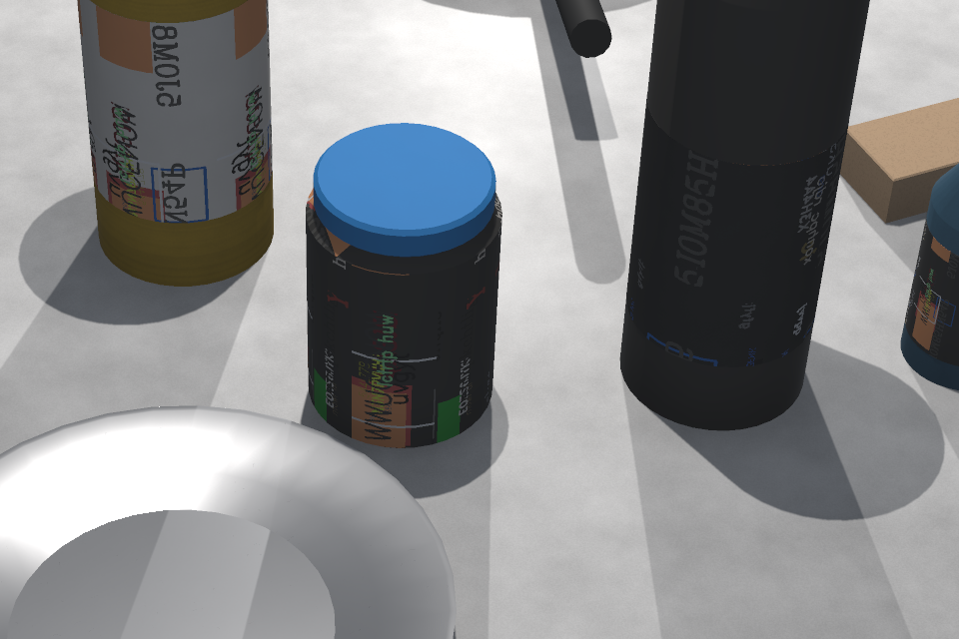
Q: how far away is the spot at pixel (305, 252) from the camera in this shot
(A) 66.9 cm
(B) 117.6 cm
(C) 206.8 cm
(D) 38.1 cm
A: (B) 117.6 cm
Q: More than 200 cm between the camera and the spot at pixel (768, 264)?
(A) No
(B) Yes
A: (A) No
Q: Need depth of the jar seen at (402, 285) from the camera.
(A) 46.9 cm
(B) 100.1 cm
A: (B) 100.1 cm
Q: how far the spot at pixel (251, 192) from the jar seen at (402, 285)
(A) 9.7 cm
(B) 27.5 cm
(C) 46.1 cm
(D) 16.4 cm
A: (D) 16.4 cm
